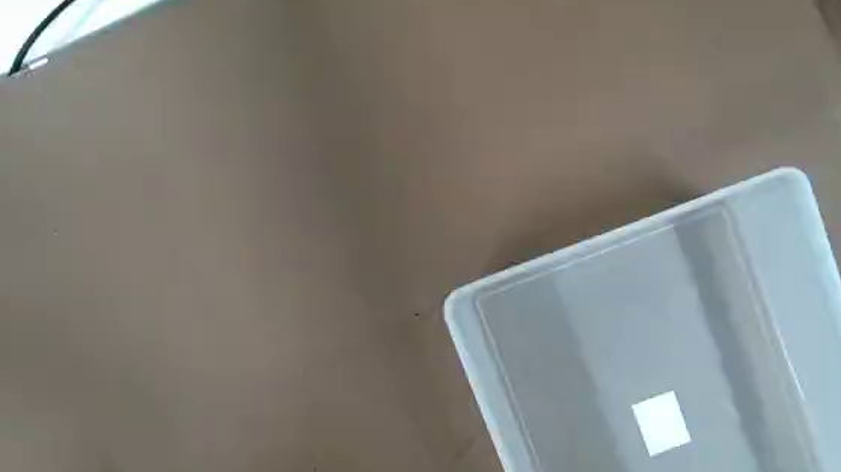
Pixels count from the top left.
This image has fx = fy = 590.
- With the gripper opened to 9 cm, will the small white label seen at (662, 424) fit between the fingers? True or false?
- True
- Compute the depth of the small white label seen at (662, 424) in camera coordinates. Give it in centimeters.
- Around 47.0 cm
